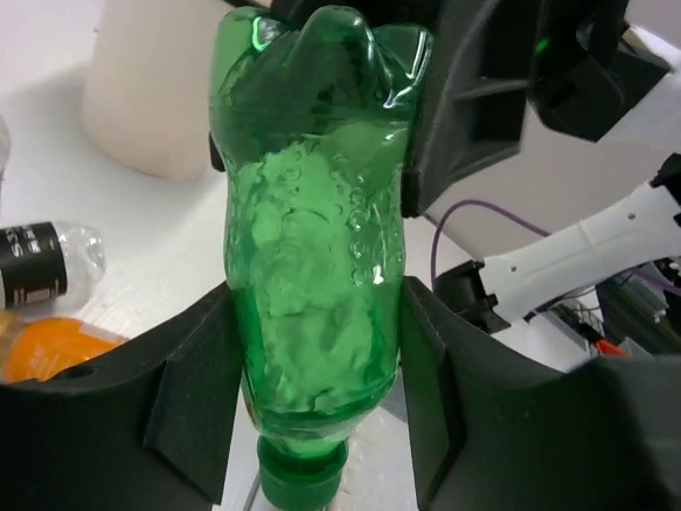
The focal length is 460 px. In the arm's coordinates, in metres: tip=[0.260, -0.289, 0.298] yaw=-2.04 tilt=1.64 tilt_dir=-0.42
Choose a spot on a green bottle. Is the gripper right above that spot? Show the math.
Green bottle: pixel (313, 253)
Where the gripper would land: (321, 286)
Offset right in the picture: about -0.019 m
Offset up in the picture: about -0.015 m (measured parallel to the ground, though from here the point appears above the landing spot)
Picture right, in the arm's axes = (cos(yaw), sin(yaw)) = (cos(-2.04), sin(-2.04)) = (-0.452, -0.892)
Picture up, in the arm's axes = (-sin(yaw), cos(yaw)) = (0.892, -0.452)
Move = offset right * picture right + offset up * picture up = -0.019 * (-0.452, -0.892) + (-0.015) * (0.892, -0.452) = (-0.005, 0.024) m
Target = tip + move = (0.260, -0.289) + (-0.005, 0.024) = (0.255, -0.265) m
Length of the move = sqrt((-0.005)^2 + 0.024^2) = 0.025 m
Lined up (within 0.02 m)? 0.025 >= 0.02, so no
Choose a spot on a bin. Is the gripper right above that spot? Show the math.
Bin: pixel (162, 56)
Where the gripper would land: (321, 286)
Offset right in the picture: about -0.090 m
Offset up in the picture: about 0.309 m
Picture right, in the arm's axes = (cos(yaw), sin(yaw)) = (cos(-2.04), sin(-2.04)) = (-0.452, -0.892)
Picture up, in the arm's axes = (-sin(yaw), cos(yaw)) = (0.892, -0.452)
Move = offset right * picture right + offset up * picture up = -0.090 * (-0.452, -0.892) + 0.309 * (0.892, -0.452) = (0.316, -0.059) m
Target = tip + move = (0.260, -0.289) + (0.316, -0.059) = (0.576, -0.348) m
Length of the move = sqrt(0.316^2 + (-0.059)^2) = 0.321 m
Lined up (within 0.02 m)? 0.321 >= 0.02, so no
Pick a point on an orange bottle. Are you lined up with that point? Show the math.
Orange bottle: pixel (33, 346)
Where the gripper would land: (321, 286)
Offset right in the picture: about -0.079 m
Offset up in the picture: about 0.071 m (measured parallel to the ground, though from here the point appears below the landing spot)
Picture right, in the arm's axes = (cos(yaw), sin(yaw)) = (cos(-2.04), sin(-2.04)) = (-0.452, -0.892)
Picture up, in the arm's axes = (-sin(yaw), cos(yaw)) = (0.892, -0.452)
Move = offset right * picture right + offset up * picture up = -0.079 * (-0.452, -0.892) + 0.071 * (0.892, -0.452) = (0.099, 0.038) m
Target = tip + move = (0.260, -0.289) + (0.099, 0.038) = (0.359, -0.251) m
Length of the move = sqrt(0.099^2 + 0.038^2) = 0.106 m
Lined up (within 0.02 m)? 0.106 >= 0.02, so no
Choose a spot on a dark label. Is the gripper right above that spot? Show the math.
Dark label: pixel (35, 264)
Where the gripper would land: (321, 286)
Offset right in the picture: about -0.103 m
Offset up in the picture: about 0.128 m
Picture right, in the arm's axes = (cos(yaw), sin(yaw)) = (cos(-2.04), sin(-2.04)) = (-0.452, -0.892)
Picture up, in the arm's axes = (-sin(yaw), cos(yaw)) = (0.892, -0.452)
Move = offset right * picture right + offset up * picture up = -0.103 * (-0.452, -0.892) + 0.128 * (0.892, -0.452) = (0.161, 0.034) m
Target = tip + move = (0.260, -0.289) + (0.161, 0.034) = (0.421, -0.255) m
Length of the move = sqrt(0.161^2 + 0.034^2) = 0.165 m
Lined up (within 0.02 m)? 0.165 >= 0.02, so no
